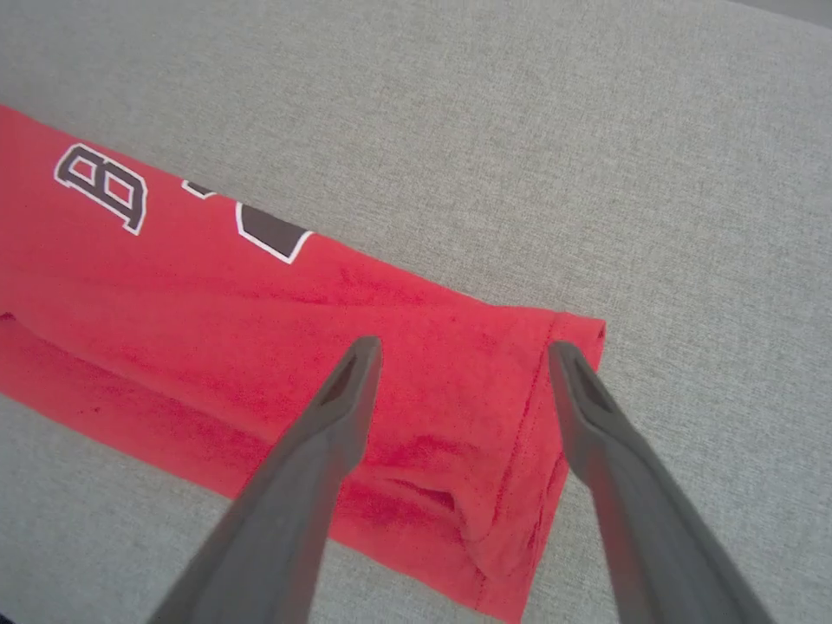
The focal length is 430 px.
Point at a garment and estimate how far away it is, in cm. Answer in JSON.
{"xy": [172, 310], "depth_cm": 19.5}
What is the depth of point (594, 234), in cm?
20.9
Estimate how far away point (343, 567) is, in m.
0.178
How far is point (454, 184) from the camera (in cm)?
22.1
